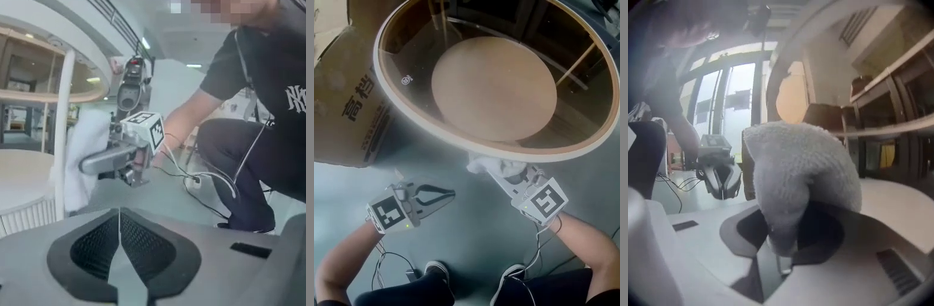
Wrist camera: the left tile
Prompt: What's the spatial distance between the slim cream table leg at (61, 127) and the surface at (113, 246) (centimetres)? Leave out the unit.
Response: 14.0

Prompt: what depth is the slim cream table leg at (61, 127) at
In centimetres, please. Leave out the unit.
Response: 12.1

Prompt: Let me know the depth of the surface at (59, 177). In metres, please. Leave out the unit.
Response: 0.134

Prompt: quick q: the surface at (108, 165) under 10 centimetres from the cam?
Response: No

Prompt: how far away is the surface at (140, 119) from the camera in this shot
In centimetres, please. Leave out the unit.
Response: 25.7

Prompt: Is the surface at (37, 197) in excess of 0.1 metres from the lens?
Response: Yes

